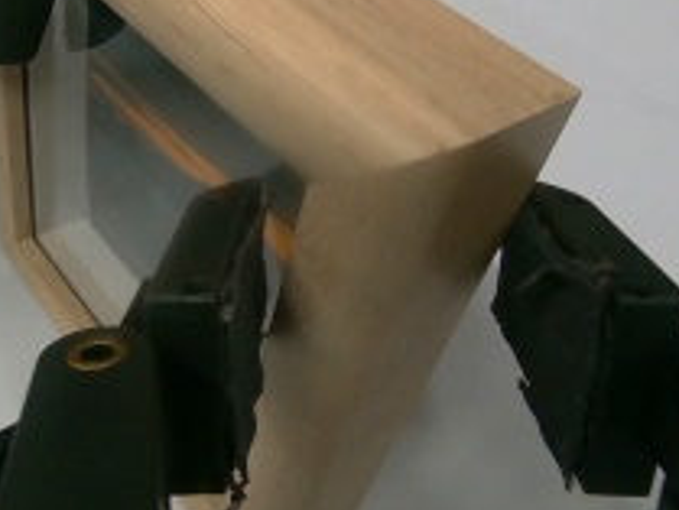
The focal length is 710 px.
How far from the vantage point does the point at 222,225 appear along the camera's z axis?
0.081m

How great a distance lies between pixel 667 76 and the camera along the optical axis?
0.840 ft

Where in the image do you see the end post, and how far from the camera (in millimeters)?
(391, 355), 89 millimeters

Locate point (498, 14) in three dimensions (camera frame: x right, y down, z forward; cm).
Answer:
(6.3, -9.5, 27.5)

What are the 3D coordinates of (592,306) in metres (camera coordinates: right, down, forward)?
(0.026, 0.005, 0.075)

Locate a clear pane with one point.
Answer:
(118, 128)

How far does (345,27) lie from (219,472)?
0.163 ft

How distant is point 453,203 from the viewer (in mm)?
74

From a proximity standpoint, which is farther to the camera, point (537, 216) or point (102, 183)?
point (102, 183)

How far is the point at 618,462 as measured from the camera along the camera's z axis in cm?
8.0

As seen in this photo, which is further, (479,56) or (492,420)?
(492,420)

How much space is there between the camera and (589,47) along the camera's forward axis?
264 mm

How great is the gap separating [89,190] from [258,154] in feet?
0.274

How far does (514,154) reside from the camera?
78mm

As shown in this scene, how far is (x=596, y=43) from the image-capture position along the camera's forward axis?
26.6 centimetres

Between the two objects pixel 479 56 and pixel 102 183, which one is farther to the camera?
pixel 102 183

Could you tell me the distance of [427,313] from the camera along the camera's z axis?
0.088 metres

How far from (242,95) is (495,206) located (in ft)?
0.106
